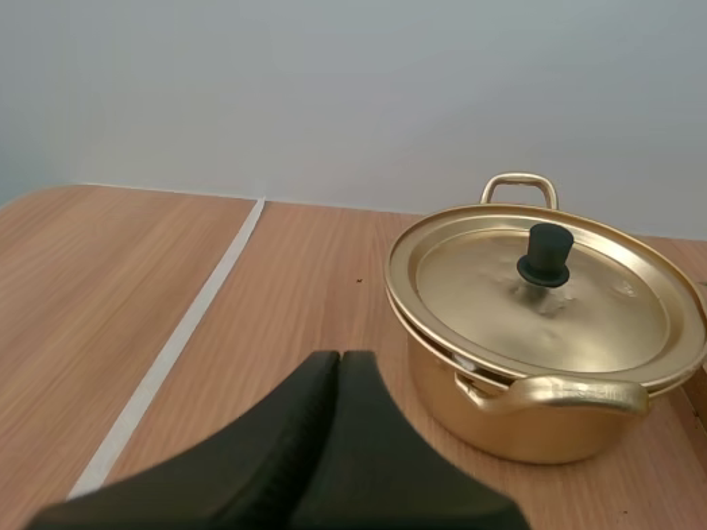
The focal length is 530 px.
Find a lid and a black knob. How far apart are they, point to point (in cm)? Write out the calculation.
Lid: at (526, 290), depth ≈ 27.0 cm
Black knob: at (541, 267), depth ≈ 27.4 cm
Gap in the image plane ≈ 1.5 cm
Depth gap = 27.4 - 27.0 = 0.4 cm
Distance = sqrt(gap in the image plane^2 + depth gap^2) = sqrt(1.5^2 + 0.4^2) = 1.6 cm
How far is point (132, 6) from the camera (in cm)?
41.3
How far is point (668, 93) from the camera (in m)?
0.42
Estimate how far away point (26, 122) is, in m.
0.47
